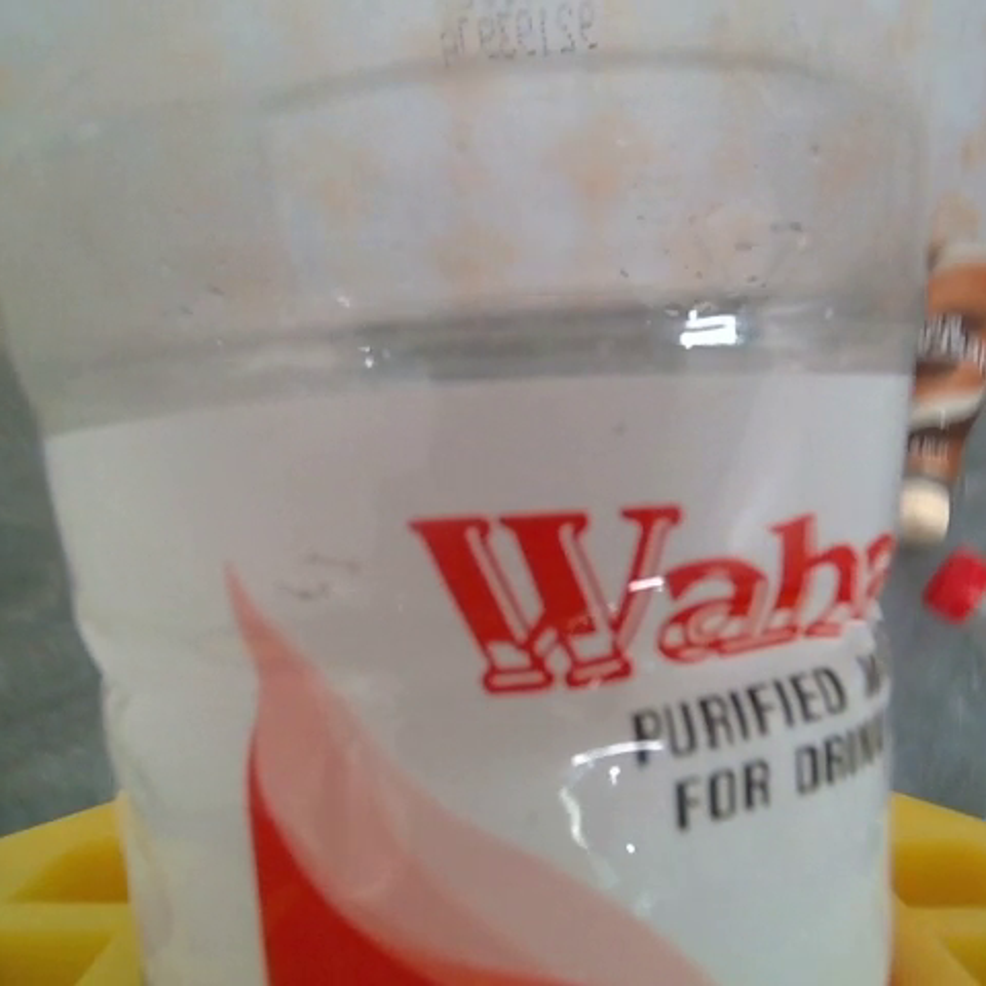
**What is the maximum extent of the red cap near <962, 584>? Measure in cm. Round it.**
Probably 3 cm.

**Work out how far the red cap near <962, 584> is from the camera's viewpoint. Measure in cm. Round it.**
I'd estimate 36 cm.

